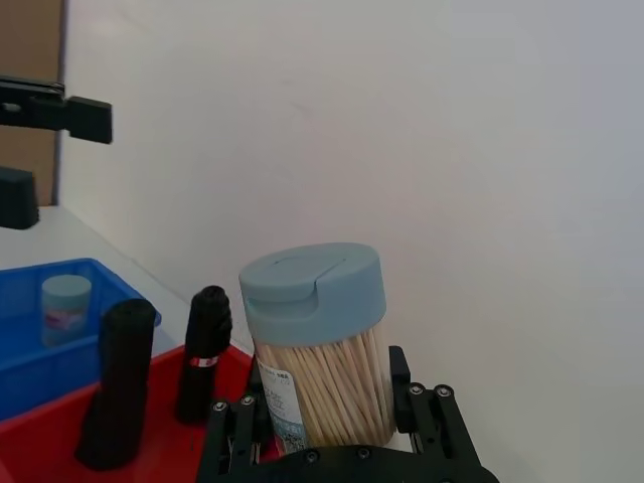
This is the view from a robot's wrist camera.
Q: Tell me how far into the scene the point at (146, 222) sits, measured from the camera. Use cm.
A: Its depth is about 69.1 centimetres.
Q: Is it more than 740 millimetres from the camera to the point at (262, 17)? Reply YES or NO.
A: NO
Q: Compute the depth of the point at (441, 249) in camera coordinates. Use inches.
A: Looks like 16.2 inches.
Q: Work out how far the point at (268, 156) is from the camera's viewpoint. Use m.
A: Estimated at 0.520 metres.
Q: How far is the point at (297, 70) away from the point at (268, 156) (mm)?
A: About 112 millimetres, straight-line.
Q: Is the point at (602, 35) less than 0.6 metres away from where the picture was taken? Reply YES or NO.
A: YES
